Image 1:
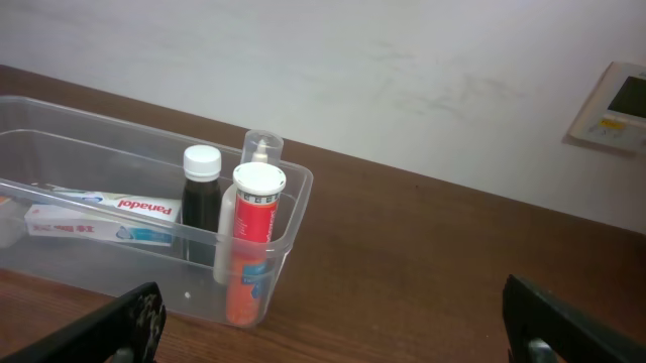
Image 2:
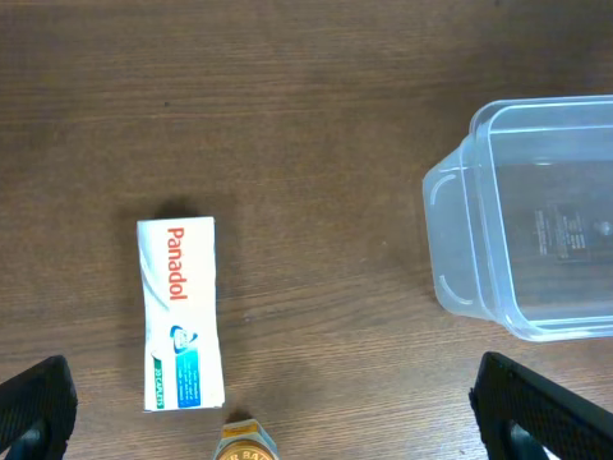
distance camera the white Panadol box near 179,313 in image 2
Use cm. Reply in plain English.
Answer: Somewhere near 25.7 centimetres.
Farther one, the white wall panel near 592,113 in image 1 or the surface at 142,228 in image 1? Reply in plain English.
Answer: That would be the white wall panel near 592,113 in image 1.
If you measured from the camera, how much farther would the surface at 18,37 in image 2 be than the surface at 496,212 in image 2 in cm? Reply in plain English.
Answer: Close to 7.1 centimetres.
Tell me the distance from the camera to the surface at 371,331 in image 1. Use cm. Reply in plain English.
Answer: Its depth is about 29.6 centimetres.
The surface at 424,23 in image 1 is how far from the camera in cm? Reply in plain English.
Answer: About 50.7 centimetres from the camera.
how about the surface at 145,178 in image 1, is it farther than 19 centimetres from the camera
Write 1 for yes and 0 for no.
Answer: 1
